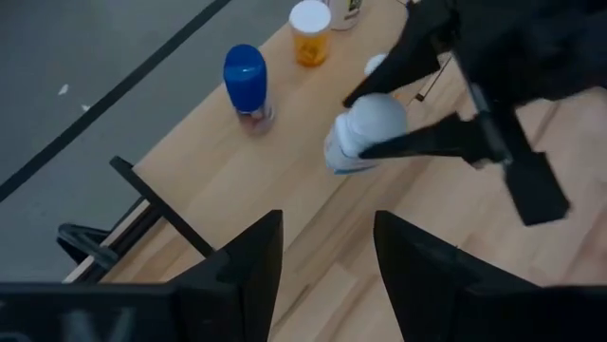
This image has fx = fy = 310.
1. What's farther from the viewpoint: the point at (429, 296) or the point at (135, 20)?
The point at (135, 20)
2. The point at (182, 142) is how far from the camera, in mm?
358 millimetres
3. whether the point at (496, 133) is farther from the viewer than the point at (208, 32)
No
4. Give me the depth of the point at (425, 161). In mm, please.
504 millimetres
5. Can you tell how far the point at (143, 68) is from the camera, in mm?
1526 millimetres
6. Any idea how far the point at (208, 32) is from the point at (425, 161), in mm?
1471 millimetres
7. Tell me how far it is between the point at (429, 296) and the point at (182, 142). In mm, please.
342 millimetres
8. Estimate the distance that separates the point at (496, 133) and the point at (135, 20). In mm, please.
1940 millimetres
